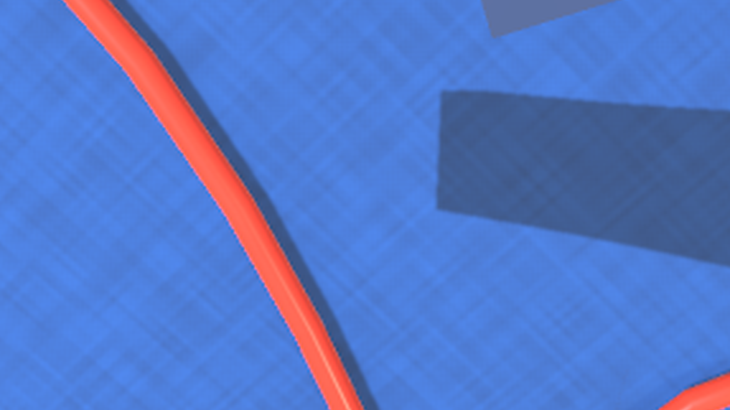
1. From where this photo was taken, how far away is the spot at pixel <306, 322>?
Roughly 226 millimetres
2. how far away is the spot at pixel <359, 3> from the spot at pixel <489, 161>
Roughly 30 millimetres
3. Compute the depth of the spot at pixel <489, 161> in camera coordinates.
Roughly 221 millimetres
4. Please tell me the depth of the spot at pixel <247, 309> as seen from the camera.
Roughly 231 millimetres
